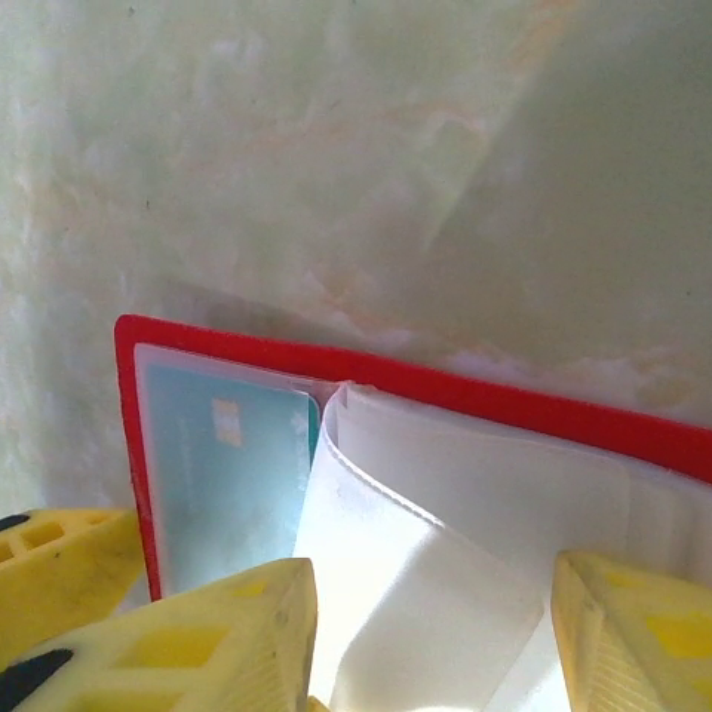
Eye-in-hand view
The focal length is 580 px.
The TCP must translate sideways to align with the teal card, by 4.7 cm to the left.
